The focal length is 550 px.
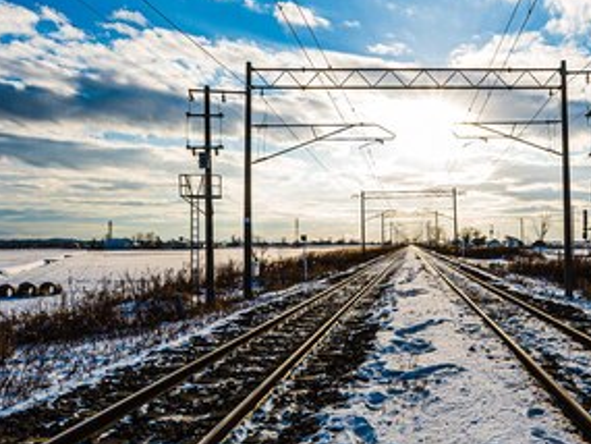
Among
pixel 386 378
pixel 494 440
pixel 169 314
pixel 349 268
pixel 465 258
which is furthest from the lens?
pixel 465 258

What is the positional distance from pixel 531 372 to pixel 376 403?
2.37 metres

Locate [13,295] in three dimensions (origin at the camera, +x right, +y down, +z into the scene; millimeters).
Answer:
(-11938, 3436, 28585)

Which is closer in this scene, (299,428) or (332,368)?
(299,428)

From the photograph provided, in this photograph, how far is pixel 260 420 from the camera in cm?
653

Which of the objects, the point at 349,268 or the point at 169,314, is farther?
the point at 349,268

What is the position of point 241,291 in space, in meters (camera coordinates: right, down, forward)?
(-2.08, 3.26, 26.30)

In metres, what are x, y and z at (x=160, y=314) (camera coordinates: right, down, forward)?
(-3.52, 2.69, 17.03)

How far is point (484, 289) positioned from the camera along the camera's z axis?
21.1 metres

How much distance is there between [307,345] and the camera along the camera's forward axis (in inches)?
408

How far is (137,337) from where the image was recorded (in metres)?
14.0

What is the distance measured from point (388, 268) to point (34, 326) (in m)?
29.2

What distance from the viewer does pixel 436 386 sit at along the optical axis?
23.9 feet

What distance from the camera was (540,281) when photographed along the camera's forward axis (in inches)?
1056

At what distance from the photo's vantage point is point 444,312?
47.2ft

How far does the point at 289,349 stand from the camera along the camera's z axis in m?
10.7

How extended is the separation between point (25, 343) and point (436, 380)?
396 inches

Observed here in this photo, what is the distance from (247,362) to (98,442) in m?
3.77

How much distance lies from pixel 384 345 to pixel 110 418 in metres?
5.17

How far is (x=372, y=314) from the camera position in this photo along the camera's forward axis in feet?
49.7

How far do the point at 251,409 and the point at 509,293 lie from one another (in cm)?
1448

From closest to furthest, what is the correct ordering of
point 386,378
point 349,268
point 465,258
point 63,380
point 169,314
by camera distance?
point 386,378
point 63,380
point 169,314
point 349,268
point 465,258

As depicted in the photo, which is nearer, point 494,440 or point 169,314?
point 494,440
